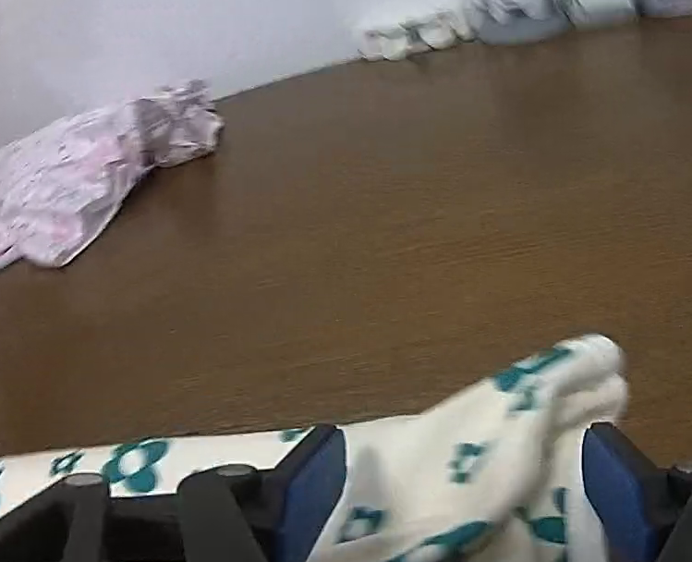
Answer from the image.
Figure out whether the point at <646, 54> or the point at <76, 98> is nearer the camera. the point at <646, 54>
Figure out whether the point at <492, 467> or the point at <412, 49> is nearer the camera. the point at <492, 467>
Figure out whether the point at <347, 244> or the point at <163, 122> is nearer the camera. the point at <347, 244>
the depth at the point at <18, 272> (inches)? 18.6 inches
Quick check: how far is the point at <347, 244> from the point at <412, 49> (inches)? 12.5 inches
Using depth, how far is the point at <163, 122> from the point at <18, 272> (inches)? 6.2 inches
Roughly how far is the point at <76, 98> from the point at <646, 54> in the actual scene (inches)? 22.9 inches
